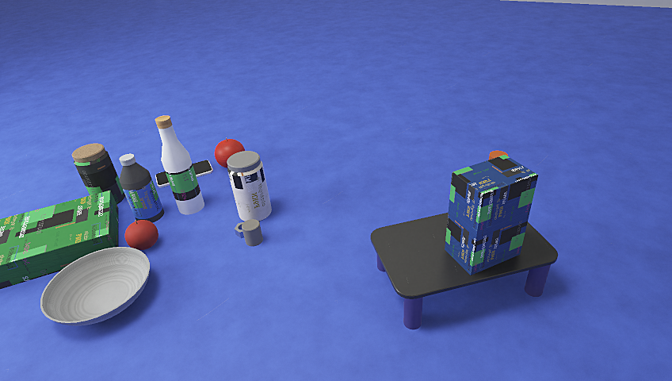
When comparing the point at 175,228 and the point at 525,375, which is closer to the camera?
the point at 525,375

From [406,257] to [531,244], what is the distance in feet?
0.69

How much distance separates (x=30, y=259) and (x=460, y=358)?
815mm

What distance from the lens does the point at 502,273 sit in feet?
2.19

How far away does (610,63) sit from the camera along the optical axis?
157.9 cm

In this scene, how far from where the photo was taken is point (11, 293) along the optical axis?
2.718ft

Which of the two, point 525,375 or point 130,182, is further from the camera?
point 130,182

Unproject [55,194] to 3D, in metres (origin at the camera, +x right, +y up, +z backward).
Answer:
(-0.732, -0.011, -1.114)

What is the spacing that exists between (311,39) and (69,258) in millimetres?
1625

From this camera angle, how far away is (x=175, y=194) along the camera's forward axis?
97.1 centimetres

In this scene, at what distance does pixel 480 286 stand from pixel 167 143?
687 millimetres

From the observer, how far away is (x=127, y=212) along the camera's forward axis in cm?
102.4

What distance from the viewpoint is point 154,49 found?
221.2cm

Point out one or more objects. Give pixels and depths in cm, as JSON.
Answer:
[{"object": "cylinder", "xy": [252, 232], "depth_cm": 86.8}, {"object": "bottle", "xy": [139, 190], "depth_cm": 93.1}, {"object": "jar", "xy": [249, 186], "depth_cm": 89.4}, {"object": "box", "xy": [488, 213], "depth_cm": 60.5}]

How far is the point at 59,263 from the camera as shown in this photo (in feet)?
2.83

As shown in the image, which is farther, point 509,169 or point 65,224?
point 65,224

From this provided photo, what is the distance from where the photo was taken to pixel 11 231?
35.54 inches

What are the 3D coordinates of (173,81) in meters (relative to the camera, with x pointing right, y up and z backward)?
(-0.675, 0.454, -1.781)
